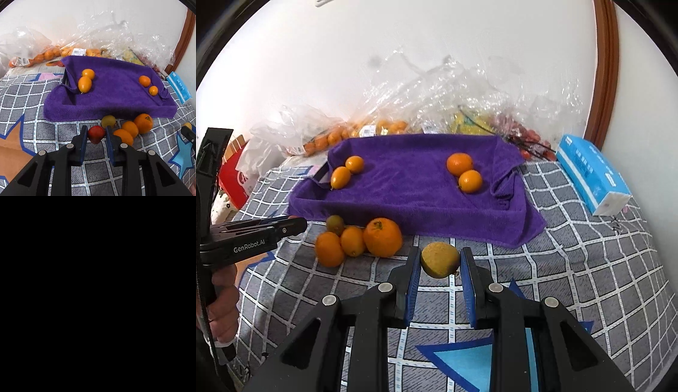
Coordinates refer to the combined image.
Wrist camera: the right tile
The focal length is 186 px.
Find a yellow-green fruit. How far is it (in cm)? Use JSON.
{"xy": [440, 260], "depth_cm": 10.8}
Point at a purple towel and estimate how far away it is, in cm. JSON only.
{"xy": [413, 187], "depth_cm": 27.8}
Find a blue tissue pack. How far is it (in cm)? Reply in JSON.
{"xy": [591, 175], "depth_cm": 21.7}
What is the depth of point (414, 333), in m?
0.136
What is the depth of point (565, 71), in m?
0.323
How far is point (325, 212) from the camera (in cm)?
22.3
